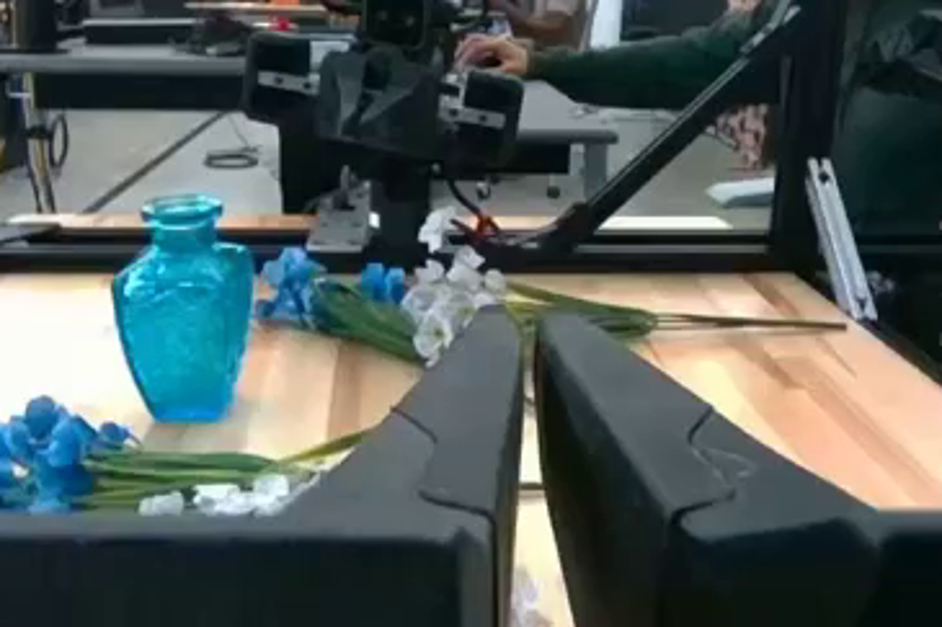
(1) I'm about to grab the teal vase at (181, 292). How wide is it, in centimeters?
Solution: 7.6 cm
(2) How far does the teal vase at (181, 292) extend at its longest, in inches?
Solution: 5.2 in
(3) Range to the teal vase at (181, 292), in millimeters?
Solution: 469 mm
